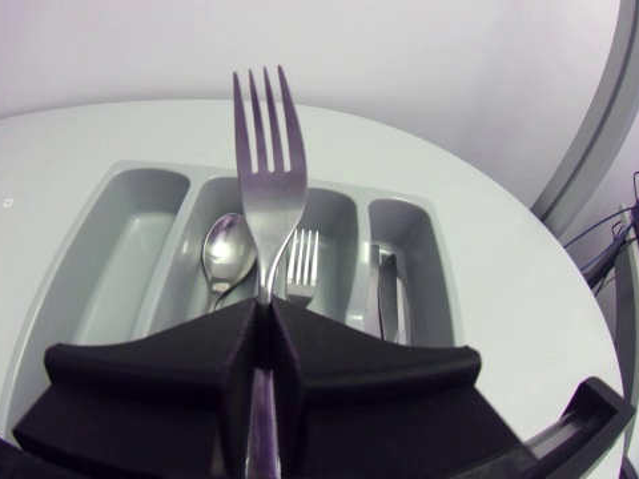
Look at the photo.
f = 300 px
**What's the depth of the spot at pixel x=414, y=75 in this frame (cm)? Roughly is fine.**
44 centimetres

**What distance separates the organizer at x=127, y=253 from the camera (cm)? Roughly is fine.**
23 centimetres

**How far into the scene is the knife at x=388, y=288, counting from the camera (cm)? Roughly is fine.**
25 centimetres

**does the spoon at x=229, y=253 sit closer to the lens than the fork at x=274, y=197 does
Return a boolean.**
false

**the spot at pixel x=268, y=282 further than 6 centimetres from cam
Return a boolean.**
true

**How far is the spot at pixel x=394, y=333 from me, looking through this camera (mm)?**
224 millimetres

